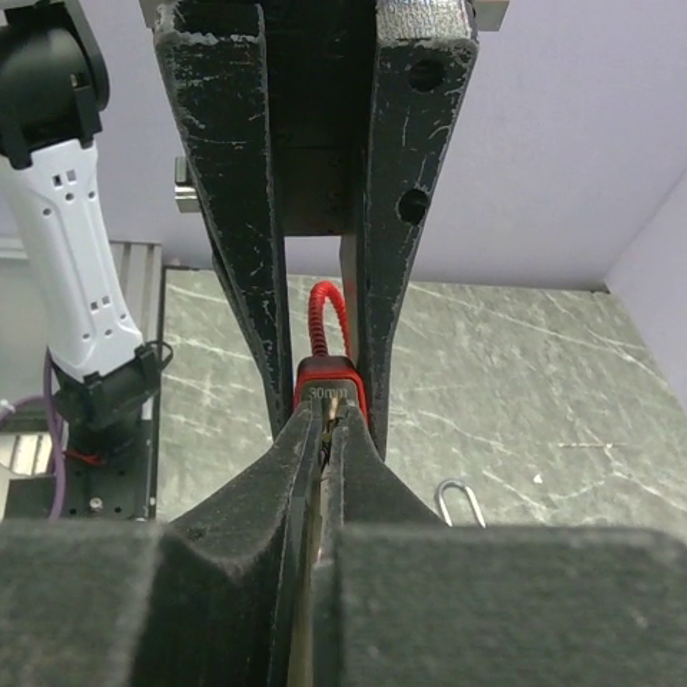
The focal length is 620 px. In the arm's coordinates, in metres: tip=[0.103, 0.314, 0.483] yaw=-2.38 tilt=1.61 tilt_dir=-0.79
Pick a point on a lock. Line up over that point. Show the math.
Lock: at (327, 384)
Where the gripper would land: below the image
Offset right in the image: about -0.001 m
Offset up in the image: about 0.013 m
Image right, in the arm's axes = (cos(yaw), sin(yaw)) = (cos(-2.38), sin(-2.38)) = (-0.724, -0.690)
Image up, in the arm's axes = (-sin(yaw), cos(yaw)) = (0.690, -0.724)
Move = offset right * image right + offset up * image up = -0.001 * (-0.724, -0.690) + 0.013 * (0.690, -0.724) = (0.010, -0.009) m
New position = tip + move = (0.103, 0.314) + (0.010, -0.009) = (0.113, 0.305) m
Distance to move = sqrt(0.010^2 + (-0.009)^2) = 0.013 m
Already lined up (within 0.02 m)? 0.013 < 0.02, so yes
